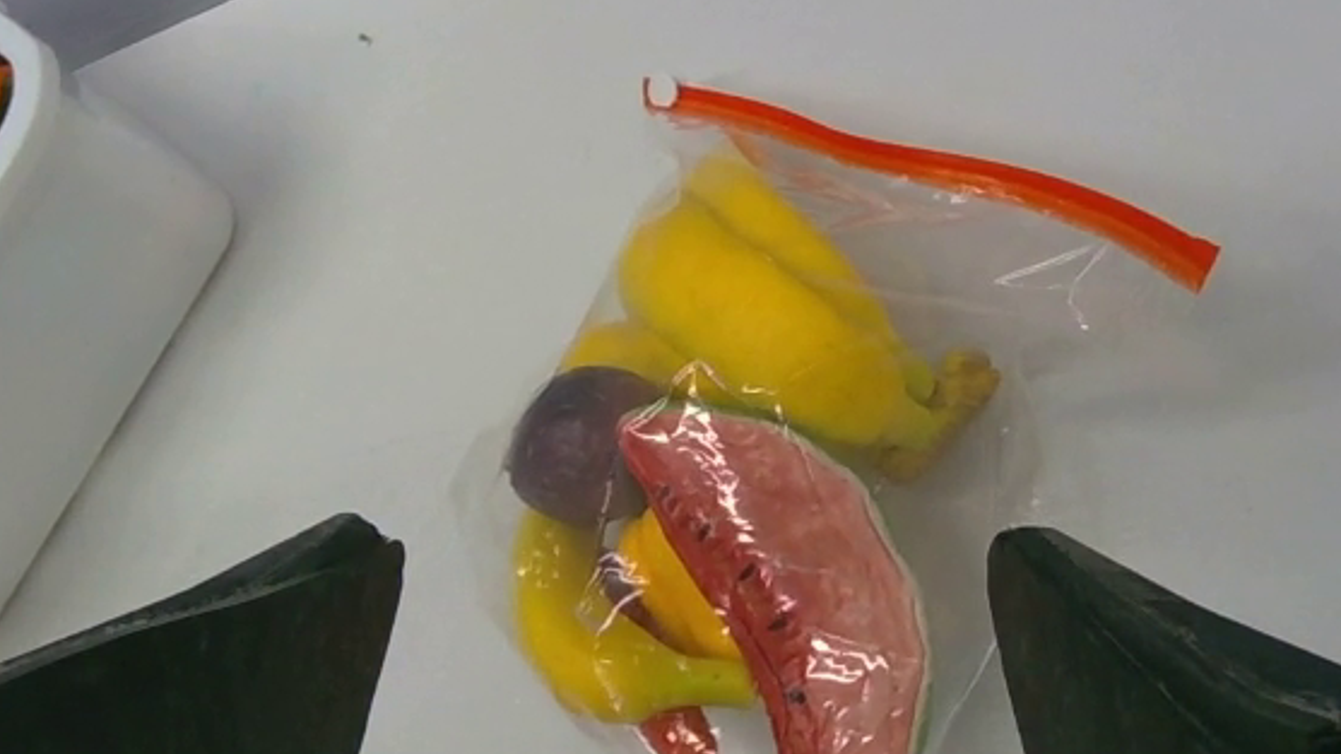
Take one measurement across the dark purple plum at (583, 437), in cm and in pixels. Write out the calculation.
True span ≈ 5.5 cm
Edges: (566, 523), (599, 365)
Apparent span = √((599 − 566)² + (523 − 365)²) = 161 px
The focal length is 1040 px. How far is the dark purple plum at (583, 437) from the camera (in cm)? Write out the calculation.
Depth = focal length × true span ÷ apparent span = 1040 × 5.5 ÷ 161 = 35.5 cm
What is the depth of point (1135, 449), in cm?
36.8
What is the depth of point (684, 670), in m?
0.33
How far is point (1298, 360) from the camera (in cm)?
35.3
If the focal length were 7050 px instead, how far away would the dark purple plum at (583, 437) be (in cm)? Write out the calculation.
Depth = focal length × true span ÷ apparent span = 7050 × 5.5 ÷ 161 = 240.8 cm
